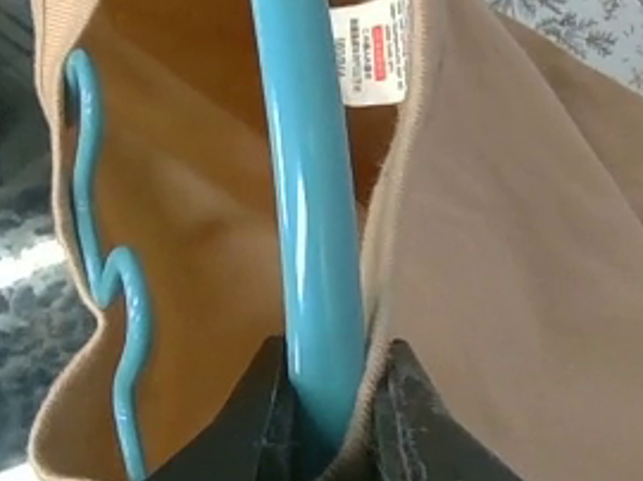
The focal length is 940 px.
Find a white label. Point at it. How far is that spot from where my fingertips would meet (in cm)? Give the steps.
Where the fingertips would meet: at (339, 346), depth ~ 14.9 cm
White label: at (370, 29), depth ~ 19.4 cm
Forward = object depth - fingertip depth = 19.4 - 14.9 = 4.5 cm
Right of the fingertips ~ 0.6 cm
Down from the fingertips ~ -6.0 cm
Straight-line distance = sqrt(forward**2 + right**2 + down**2) = sqrt(4.5**2 + 0.6**2 + (-6.0)**2) = 7.5 cm
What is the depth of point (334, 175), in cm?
12.6
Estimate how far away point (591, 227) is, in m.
0.246
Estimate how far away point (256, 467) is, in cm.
9.1
